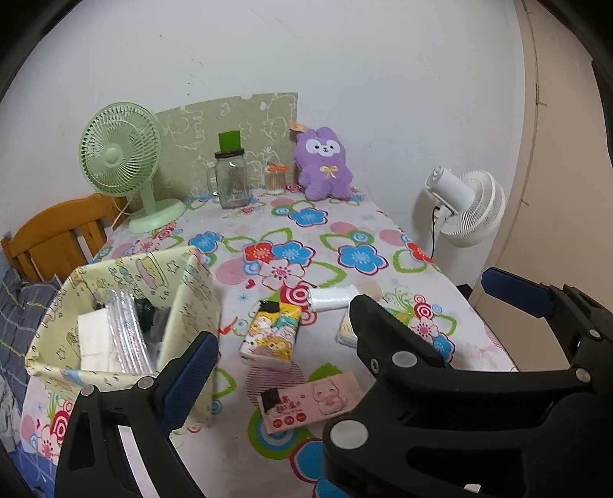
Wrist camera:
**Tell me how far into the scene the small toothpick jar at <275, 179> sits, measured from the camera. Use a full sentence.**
In camera coordinates, the small toothpick jar at <275, 179> has a depth of 0.572 m.

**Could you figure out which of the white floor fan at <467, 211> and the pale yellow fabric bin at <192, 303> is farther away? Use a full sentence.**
Between the white floor fan at <467, 211> and the pale yellow fabric bin at <192, 303>, the one lying at greater depth is the white floor fan.

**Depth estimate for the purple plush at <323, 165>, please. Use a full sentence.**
Relative to the camera, the purple plush at <323, 165> sits at a depth of 0.532 m.

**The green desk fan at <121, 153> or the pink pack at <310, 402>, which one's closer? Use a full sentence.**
Looking at the pink pack at <310, 402> and the green desk fan at <121, 153>, what sits nearer the lens is the pink pack.

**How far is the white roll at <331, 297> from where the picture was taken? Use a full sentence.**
In this image, the depth of the white roll at <331, 297> is roughly 0.275 m.

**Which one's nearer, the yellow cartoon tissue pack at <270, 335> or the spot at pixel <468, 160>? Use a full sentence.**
Comparing the yellow cartoon tissue pack at <270, 335> and the spot at pixel <468, 160>, the smaller distance from the camera belongs to the yellow cartoon tissue pack at <270, 335>.

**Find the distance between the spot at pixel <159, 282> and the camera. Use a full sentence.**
Seen from the camera, the spot at pixel <159, 282> lies at a depth of 0.225 m.

